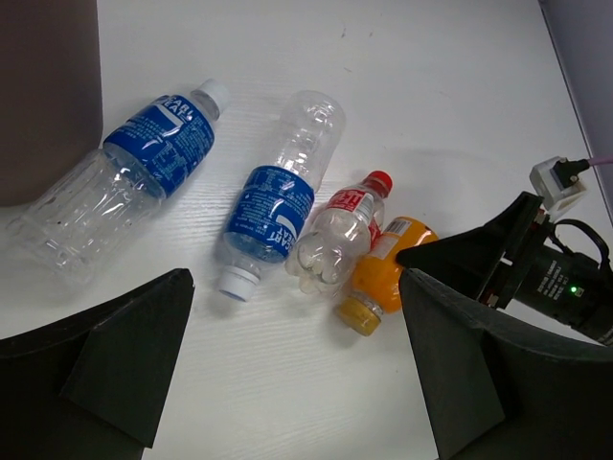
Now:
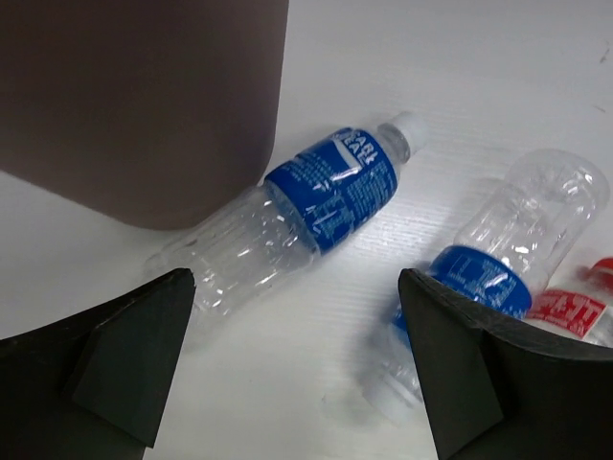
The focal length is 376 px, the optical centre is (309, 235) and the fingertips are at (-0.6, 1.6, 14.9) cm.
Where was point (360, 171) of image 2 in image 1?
[182, 126]
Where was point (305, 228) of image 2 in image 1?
[148, 174]
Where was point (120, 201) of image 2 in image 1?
out of view
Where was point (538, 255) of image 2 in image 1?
[312, 163]
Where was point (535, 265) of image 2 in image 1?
[312, 170]
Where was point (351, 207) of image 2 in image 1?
[182, 153]
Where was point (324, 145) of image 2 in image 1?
[149, 109]
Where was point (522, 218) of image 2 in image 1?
[298, 141]
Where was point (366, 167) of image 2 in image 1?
[186, 122]
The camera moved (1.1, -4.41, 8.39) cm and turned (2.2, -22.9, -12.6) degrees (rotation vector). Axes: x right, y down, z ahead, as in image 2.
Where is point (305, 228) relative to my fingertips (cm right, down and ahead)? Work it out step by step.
Same point in image 1: (148, 174)
Lens distortion: small
With the camera's turn undone = (148, 174) rotated by (-2.2, 22.9, 12.6) degrees = (320, 178)
Parallax in y = 178 - 228 = -50 px
Pixels from centre = 178 - 235 = -57 px
Depth = (focal length * move down - pixels from centre * move ahead) / parallax = (376 * (-4.41) - (-57) * 8.39) / (-50) = (-1658.16 - (-478.23)) / (-50) = -1179.93 / (-50) = 23.6 cm
Right of the camera = (x - centre x) * depth / focal length = (305 - 309) * 23.6 / 376 = -0.3 cm
Down from the camera = (y - centre y) * depth / focal length = (228 - 235) * 23.6 / 376 = -0.4 cm
Offset = (right, down, depth) - fingertips = (-0.3, -0.4, 23.6) - (-0.6, 1.6, 14.9) = (0.3, -2.0, 8.7) cm
Between the fingers? no
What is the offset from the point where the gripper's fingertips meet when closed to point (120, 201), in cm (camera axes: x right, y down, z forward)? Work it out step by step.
Same point in image 1: out of view, so can't triangulate
Estimated depth ≈ 18.4 cm
Right of the camera = (x - centre x) * depth / focal length = (120 - 309) * 18.4 / 376 = -9.2 cm
Down from the camera = (y - centre y) * depth / focal length = (201 - 235) * 18.4 / 376 = -1.7 cm
Offset = (right, down, depth) - fingertips = (-9.2, -1.7, 18.4) - (-0.6, 1.6, 14.9) = (-8.6, -3.3, 3.5) cm
Between the fingers? no
